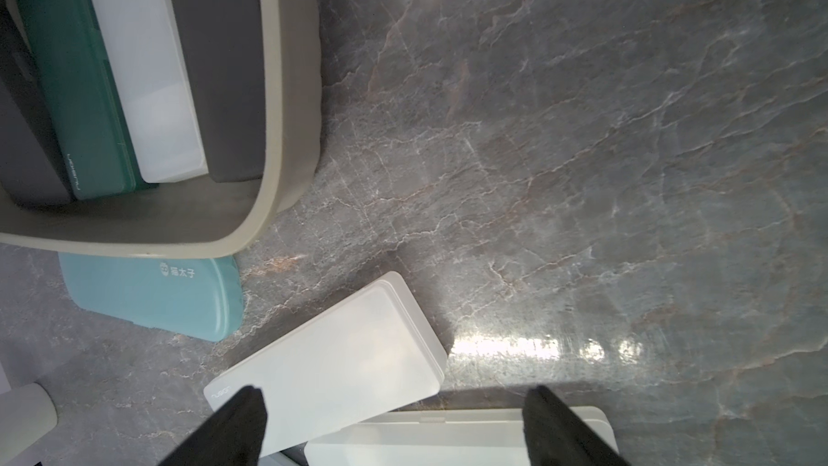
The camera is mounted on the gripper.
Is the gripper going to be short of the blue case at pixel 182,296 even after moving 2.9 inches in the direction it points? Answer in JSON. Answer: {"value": true}
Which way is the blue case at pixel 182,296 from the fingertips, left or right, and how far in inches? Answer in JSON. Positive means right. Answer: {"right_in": -6.6}
